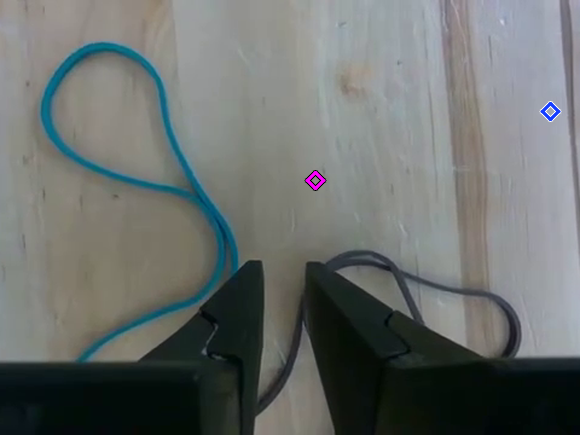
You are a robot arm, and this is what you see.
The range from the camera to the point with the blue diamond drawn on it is 14.1 cm.
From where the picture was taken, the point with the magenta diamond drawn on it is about 12.7 cm away.
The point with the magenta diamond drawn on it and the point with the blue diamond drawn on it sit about 8.6 cm from each other.
